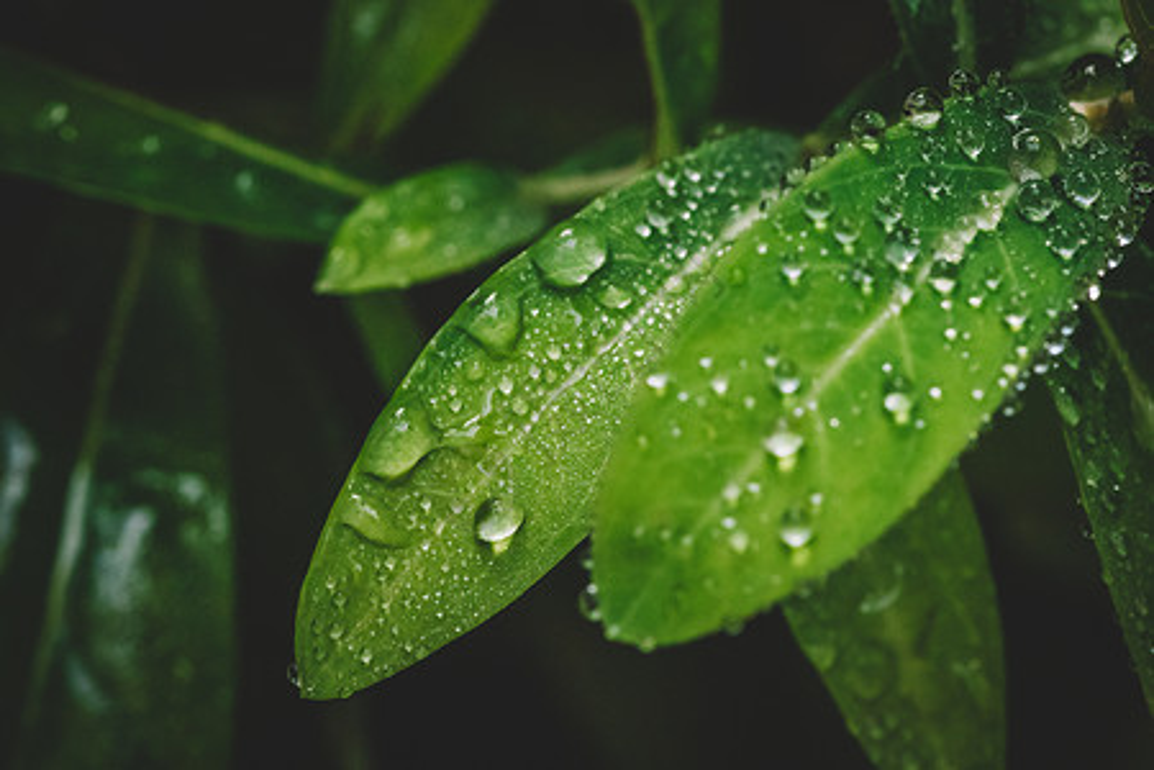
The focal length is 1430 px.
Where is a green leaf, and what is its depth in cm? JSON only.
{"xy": [514, 422], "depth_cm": 9.4}
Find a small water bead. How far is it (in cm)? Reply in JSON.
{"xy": [570, 255], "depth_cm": 9.8}
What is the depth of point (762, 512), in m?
0.078
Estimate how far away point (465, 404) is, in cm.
9.4
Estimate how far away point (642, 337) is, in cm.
9.7
